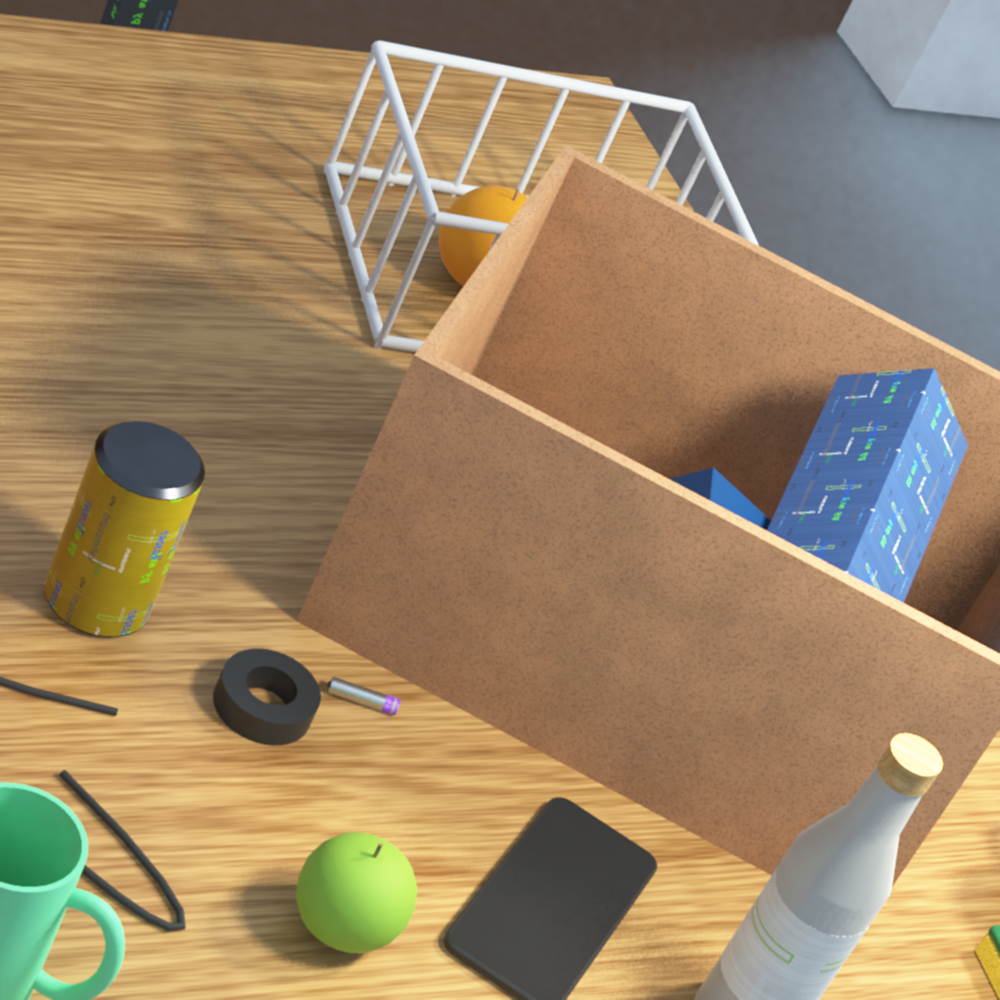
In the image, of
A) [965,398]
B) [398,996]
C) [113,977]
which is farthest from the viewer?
[965,398]

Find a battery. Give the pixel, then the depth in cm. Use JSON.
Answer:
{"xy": [363, 695], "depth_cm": 168.6}

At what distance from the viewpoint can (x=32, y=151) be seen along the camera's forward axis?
2.002 m

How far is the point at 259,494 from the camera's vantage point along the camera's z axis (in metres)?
1.806

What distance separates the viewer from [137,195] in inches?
79.07

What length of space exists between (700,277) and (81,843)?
26.20 inches

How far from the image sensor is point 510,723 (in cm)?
171.5

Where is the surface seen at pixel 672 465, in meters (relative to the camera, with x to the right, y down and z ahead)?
(0.120, -0.024, 1.931)

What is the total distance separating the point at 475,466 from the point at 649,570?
0.390 ft

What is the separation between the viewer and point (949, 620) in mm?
1924

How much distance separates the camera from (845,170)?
4406 mm

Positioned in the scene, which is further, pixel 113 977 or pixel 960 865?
pixel 960 865

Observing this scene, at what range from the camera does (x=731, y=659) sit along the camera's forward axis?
1637 mm

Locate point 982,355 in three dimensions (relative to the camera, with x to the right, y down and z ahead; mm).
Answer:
(720, -216, 4131)

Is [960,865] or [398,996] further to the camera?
[960,865]

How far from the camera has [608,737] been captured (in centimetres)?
169.7

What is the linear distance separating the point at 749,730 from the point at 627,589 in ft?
0.380

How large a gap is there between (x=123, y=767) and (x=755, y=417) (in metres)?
0.539

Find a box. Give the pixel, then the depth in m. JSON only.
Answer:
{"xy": [874, 477], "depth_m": 1.691}
